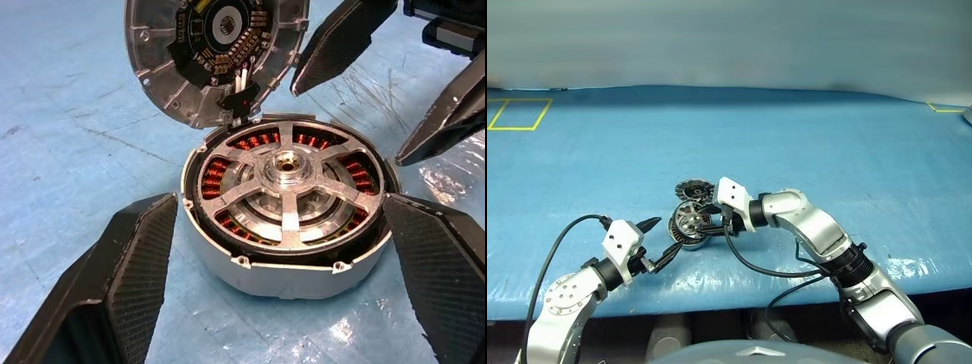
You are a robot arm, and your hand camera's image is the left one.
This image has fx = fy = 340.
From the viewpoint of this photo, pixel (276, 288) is 12.7 centimeters away.
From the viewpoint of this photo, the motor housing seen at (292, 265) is 11.6 centimeters away.
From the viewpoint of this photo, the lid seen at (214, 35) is 13.6 centimeters away.
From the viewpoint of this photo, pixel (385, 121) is 22.5 centimeters away.
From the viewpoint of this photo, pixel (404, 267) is 9.6 centimeters away.
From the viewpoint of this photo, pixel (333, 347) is 12.9 centimeters away.
